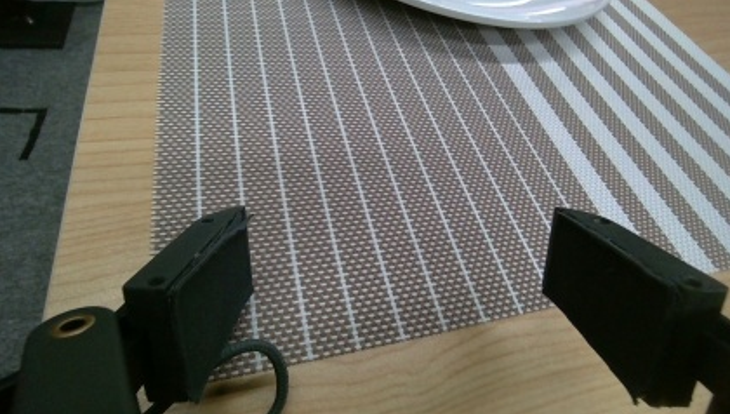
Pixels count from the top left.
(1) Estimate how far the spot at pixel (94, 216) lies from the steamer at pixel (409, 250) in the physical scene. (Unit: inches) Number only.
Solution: No steamer visible
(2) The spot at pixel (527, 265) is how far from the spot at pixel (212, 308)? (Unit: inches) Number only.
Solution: 3.9
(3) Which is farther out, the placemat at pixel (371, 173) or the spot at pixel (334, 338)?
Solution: placemat at pixel (371, 173)
